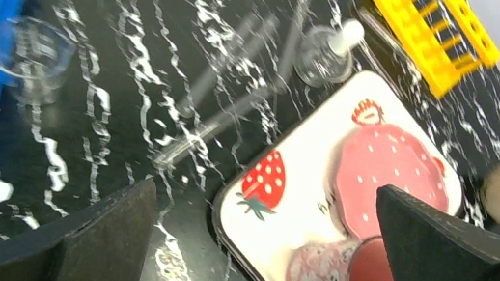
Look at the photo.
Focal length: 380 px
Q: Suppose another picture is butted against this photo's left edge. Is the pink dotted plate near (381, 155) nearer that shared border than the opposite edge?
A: no
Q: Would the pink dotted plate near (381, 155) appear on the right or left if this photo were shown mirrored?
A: left
